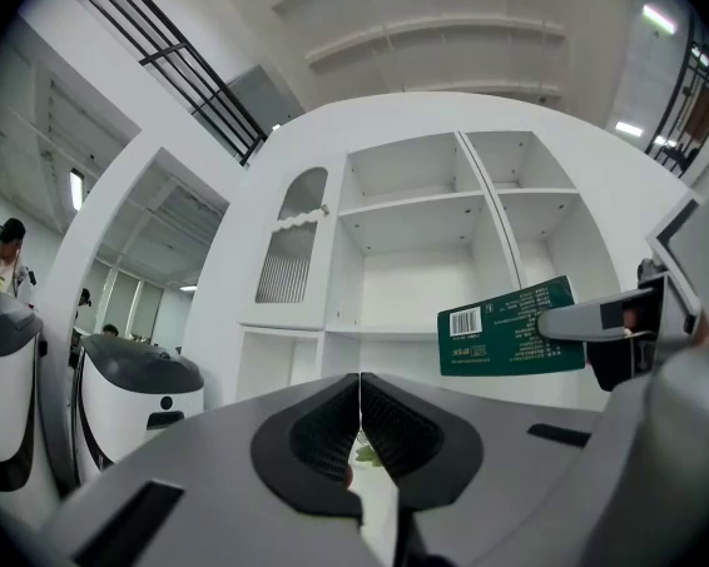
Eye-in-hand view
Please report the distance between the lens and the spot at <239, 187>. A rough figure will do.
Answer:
around 60 inches
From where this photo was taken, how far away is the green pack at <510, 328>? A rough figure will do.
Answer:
around 6 inches
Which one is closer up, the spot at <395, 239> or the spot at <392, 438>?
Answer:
the spot at <392, 438>
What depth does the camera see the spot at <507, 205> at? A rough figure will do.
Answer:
around 15 inches
